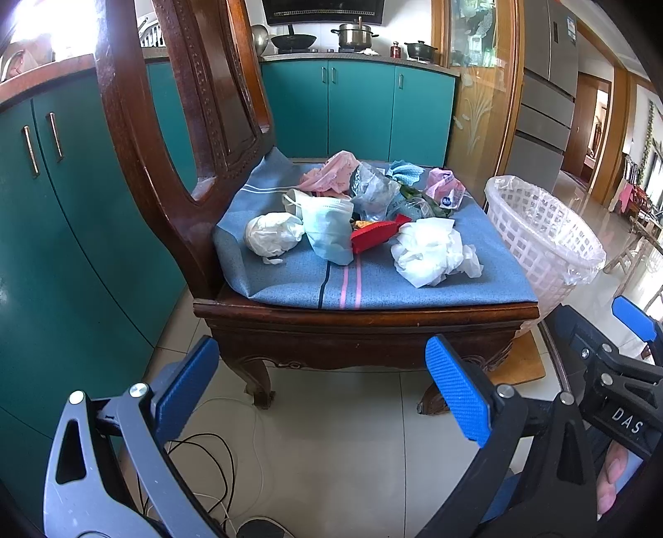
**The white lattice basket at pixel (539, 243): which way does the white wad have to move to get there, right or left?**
right

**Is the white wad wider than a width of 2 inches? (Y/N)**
Y.

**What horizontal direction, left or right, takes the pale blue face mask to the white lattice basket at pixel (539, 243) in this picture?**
right

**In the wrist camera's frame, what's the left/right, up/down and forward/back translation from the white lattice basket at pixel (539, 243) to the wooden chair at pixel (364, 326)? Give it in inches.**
left: 10.4, down: 3.6 and back: 0.5

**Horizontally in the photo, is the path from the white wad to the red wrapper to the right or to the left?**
right

